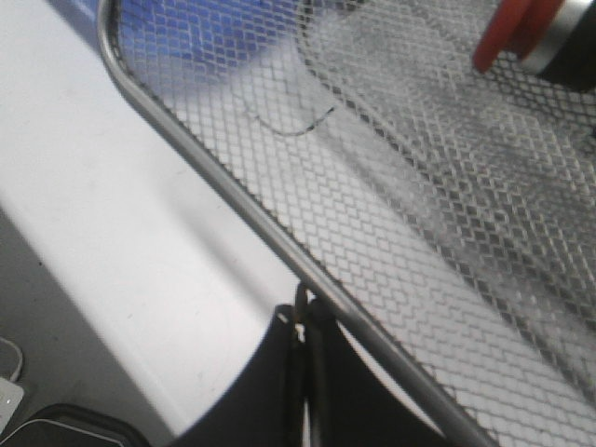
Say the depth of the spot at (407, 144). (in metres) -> 0.231 metres.
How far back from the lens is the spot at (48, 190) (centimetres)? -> 21.3 centimetres.
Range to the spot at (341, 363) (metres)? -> 0.083 metres.
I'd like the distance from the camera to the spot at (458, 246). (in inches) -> 8.4 inches.
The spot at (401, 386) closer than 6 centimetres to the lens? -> No.
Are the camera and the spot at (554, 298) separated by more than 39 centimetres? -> No.
